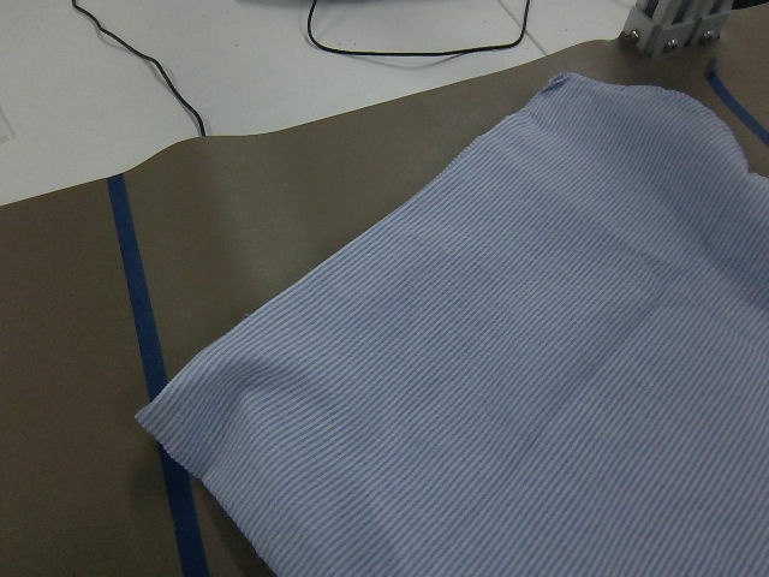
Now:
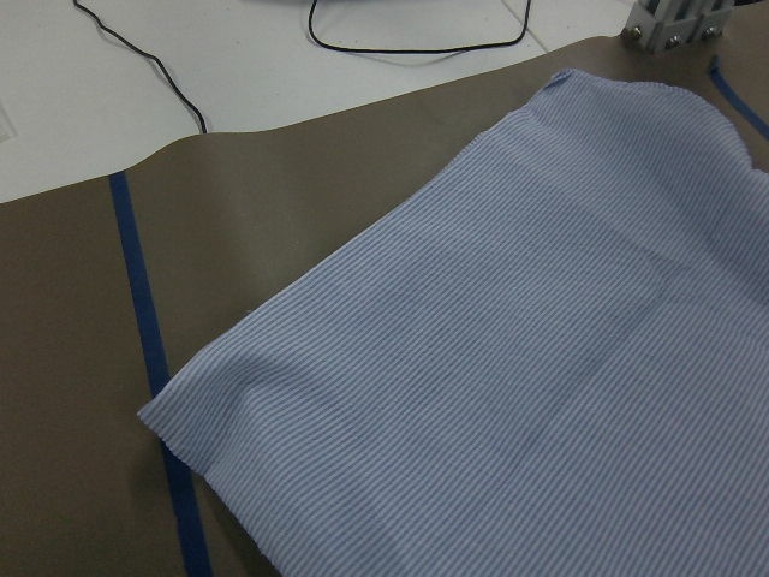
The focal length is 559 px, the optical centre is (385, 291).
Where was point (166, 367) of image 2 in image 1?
[164, 370]
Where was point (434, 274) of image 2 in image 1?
[432, 277]
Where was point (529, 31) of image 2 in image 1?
[527, 34]
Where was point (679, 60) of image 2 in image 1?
[677, 64]
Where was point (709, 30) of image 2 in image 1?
[707, 34]
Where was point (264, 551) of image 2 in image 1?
[262, 554]
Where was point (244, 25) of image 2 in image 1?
[243, 28]
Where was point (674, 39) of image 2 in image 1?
[672, 42]
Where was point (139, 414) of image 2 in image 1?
[137, 417]
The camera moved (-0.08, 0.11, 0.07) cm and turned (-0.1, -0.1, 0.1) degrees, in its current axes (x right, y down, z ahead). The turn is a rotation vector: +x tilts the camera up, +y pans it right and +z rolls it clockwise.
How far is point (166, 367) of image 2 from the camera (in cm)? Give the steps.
Same point in image 1: (164, 370)
Lens distortion: small
Corrected for the turn = (164, 370) rotated by (0.1, 0.1, -0.1) degrees = (165, 369)
Disparity in y = 369 - 367 = 2 px, too small to triangulate
Estimated depth: about 27.4 cm
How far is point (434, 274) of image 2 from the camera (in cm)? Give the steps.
Same point in image 1: (432, 277)
Lens distortion: small
Corrected for the turn = (432, 277) rotated by (0.1, 0.1, -0.1) degrees = (433, 276)
Disparity in y = 276 - 274 = 2 px, too small to triangulate
Estimated depth: about 30.1 cm
